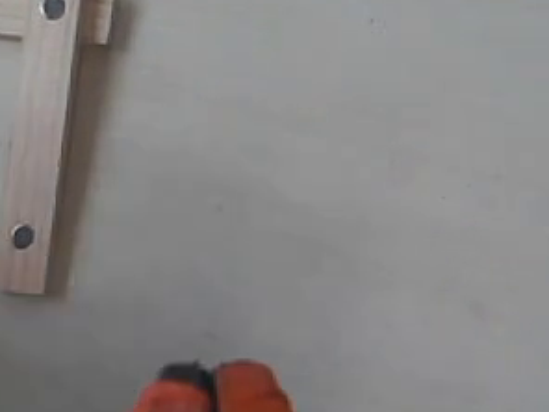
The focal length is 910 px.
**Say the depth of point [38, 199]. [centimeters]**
Point [38, 199] sits about 28.3 centimeters away.

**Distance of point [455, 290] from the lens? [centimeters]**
Depth: 27.8 centimeters.

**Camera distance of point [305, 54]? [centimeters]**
Maybe 29.2 centimeters.

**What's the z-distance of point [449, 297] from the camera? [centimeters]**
I'd say 27.8 centimeters.

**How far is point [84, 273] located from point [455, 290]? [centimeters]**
Around 11.5 centimeters, point to point.

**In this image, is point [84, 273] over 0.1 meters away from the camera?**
Yep.

